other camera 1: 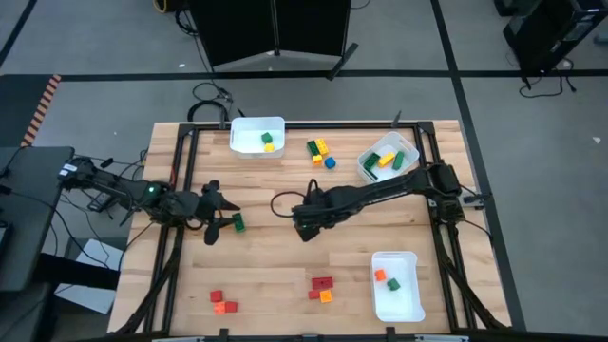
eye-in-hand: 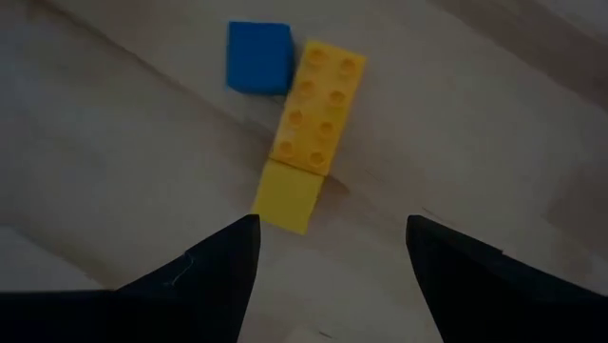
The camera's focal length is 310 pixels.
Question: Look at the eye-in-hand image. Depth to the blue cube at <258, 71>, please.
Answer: 14.8 cm.

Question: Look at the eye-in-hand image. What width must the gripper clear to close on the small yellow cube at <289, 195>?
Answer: 3.1 cm.

